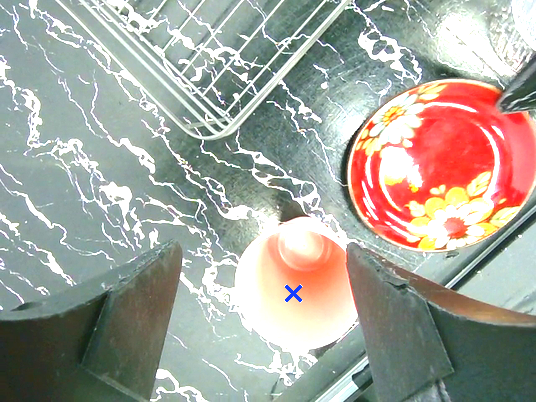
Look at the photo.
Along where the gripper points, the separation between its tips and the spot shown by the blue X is 5 cm.
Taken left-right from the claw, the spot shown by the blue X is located 2 cm right.
